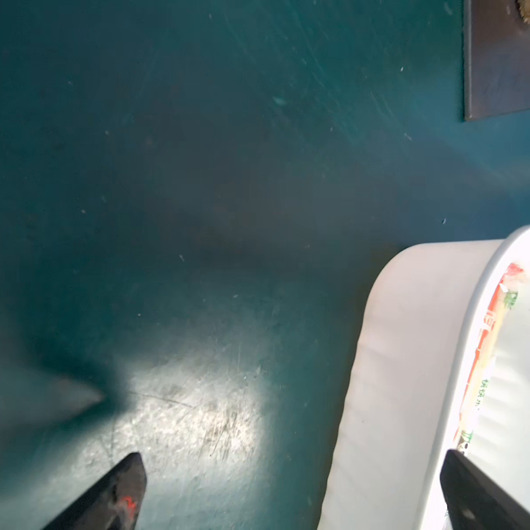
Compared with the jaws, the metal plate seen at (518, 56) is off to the right.
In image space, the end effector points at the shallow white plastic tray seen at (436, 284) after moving up.
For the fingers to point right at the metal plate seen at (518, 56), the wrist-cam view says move up.
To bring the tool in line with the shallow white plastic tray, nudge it right.
